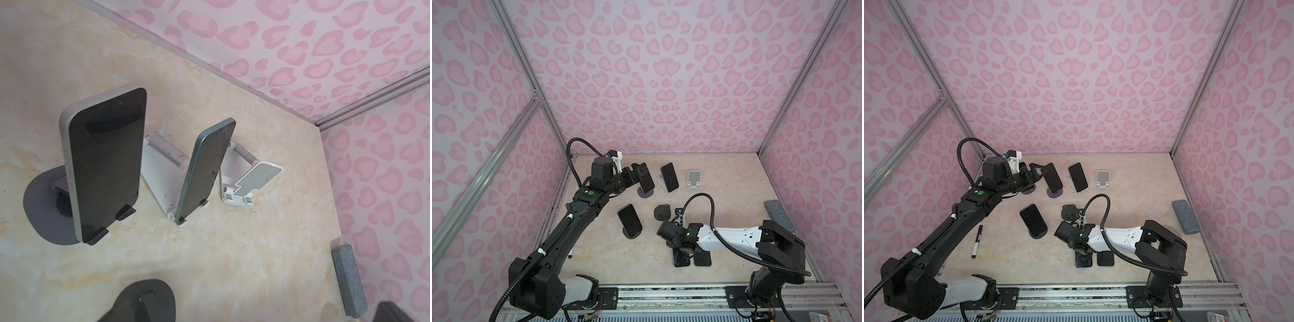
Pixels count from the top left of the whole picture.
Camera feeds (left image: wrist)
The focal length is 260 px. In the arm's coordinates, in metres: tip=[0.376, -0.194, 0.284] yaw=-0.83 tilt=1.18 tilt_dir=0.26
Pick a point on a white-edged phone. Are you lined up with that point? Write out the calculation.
White-edged phone: pixel (106, 171)
Where the gripper would land if lowered vertically: (47, 316)
Offset right in the image ≈ -0.017 m (measured parallel to the ground, though from here the point appears right of the landing spot)
Offset up in the image ≈ 0.103 m
Image right, in the arm's axes = (cos(yaw), sin(yaw)) = (cos(-0.83), sin(-0.83)) = (0.675, -0.738)
Image up, in the arm's axes = (-sin(yaw), cos(yaw)) = (0.738, 0.675)
Move = offset right × image right + offset up × image up = -0.017 × (0.675, -0.738) + 0.103 × (0.738, 0.675) = (0.065, 0.082) m
Target = tip + move = (0.376, -0.194) + (0.065, 0.082) = (0.441, -0.112) m
Distance to move = √(0.065² + 0.082²) = 0.105 m
Lined up (within 0.02 m)? 0.105 ≥ 0.02, so no
